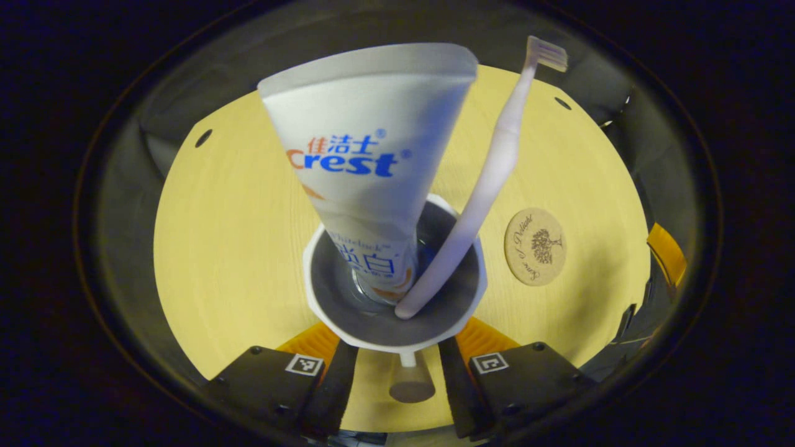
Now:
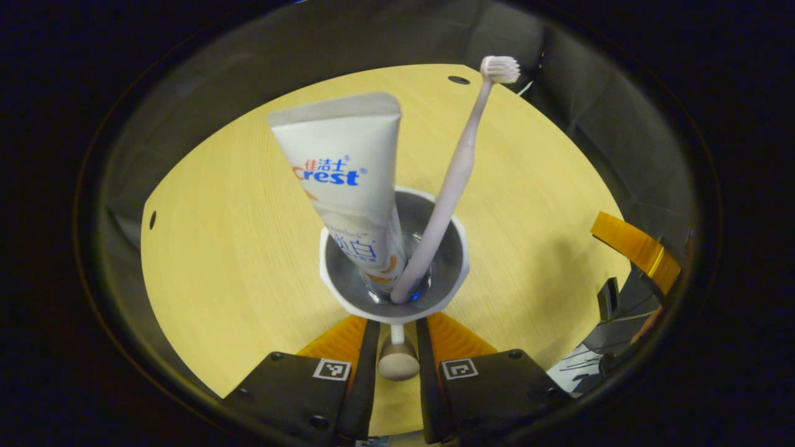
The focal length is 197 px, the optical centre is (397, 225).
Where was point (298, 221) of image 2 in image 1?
[448, 174]
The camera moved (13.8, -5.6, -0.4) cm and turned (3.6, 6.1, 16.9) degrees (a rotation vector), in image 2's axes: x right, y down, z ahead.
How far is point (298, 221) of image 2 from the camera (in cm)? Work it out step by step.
Match in image 1: (448, 174)
Lens distortion: too large to triangulate
Depth by eye ≈ 22.3 cm
